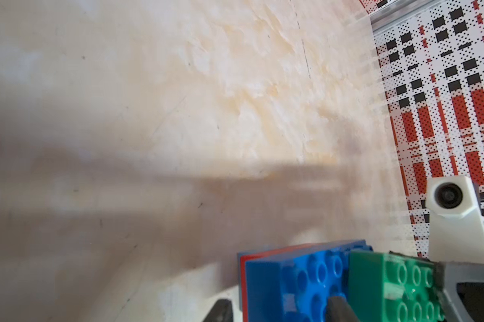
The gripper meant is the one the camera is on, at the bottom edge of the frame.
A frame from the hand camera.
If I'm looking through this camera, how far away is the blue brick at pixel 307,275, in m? Its depth is about 0.109 m.
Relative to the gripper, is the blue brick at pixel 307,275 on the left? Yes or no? no
